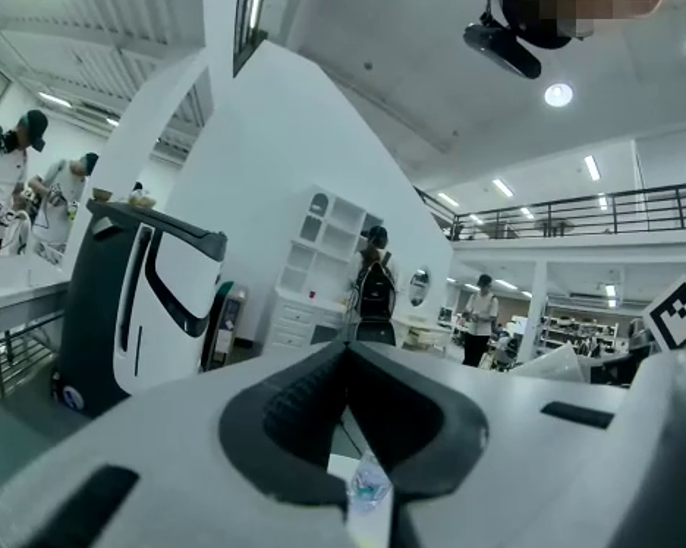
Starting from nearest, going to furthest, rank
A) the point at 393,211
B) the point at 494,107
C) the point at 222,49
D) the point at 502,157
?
the point at 222,49
the point at 393,211
the point at 494,107
the point at 502,157

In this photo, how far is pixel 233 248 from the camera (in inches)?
79.20

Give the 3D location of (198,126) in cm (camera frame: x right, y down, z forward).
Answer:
(-228.3, -220.1, 256.2)

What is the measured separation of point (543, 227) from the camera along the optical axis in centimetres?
393.1

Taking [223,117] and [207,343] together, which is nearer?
[207,343]

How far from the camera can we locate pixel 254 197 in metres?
2.020

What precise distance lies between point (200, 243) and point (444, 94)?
6.079m

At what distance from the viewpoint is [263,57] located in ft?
5.891

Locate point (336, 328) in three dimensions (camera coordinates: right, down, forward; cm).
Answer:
(-5.9, 50.4, 202.4)

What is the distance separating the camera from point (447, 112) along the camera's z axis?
4.455 metres

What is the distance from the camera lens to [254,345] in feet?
7.150

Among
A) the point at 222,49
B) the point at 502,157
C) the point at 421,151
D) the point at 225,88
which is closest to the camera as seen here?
the point at 222,49

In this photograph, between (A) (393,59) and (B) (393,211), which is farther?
(A) (393,59)

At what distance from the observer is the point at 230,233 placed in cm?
198.1

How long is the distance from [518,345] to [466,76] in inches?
234.37

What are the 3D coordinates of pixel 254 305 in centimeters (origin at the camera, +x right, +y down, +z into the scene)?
(-88.9, 33.5, 216.3)

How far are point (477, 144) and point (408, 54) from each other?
3.291 metres

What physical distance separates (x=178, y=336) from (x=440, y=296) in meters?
3.342

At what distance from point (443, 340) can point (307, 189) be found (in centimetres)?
259.8

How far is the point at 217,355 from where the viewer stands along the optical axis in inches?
59.08

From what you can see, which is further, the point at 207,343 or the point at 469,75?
the point at 469,75

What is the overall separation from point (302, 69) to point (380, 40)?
9.425 ft

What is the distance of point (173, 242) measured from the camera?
766 mm
